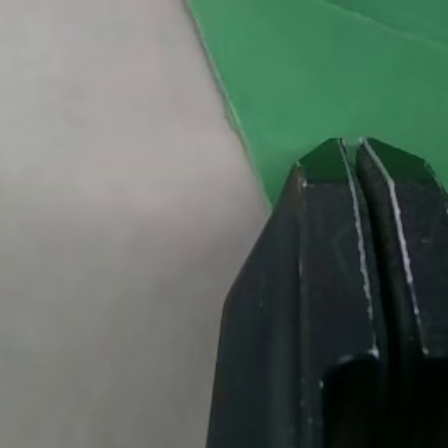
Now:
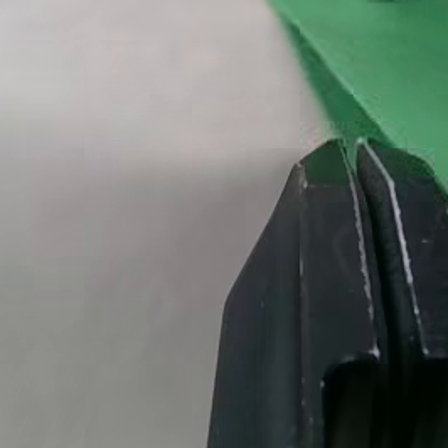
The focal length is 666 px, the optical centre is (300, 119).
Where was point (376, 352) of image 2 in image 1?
on the gripper
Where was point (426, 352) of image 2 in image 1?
on the gripper
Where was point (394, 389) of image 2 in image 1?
on the gripper
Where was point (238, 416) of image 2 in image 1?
on the gripper
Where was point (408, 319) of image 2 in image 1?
on the gripper
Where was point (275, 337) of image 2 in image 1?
on the gripper
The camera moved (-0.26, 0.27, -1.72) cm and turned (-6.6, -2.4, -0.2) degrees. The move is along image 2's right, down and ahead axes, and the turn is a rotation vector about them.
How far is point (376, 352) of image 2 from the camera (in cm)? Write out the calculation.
Match in image 1: it moves with the camera, so can't triangulate
Depth by eye ≈ 5.8 cm
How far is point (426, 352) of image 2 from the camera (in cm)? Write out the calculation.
Match in image 1: it moves with the camera, so can't triangulate
Depth by eye ≈ 5.8 cm
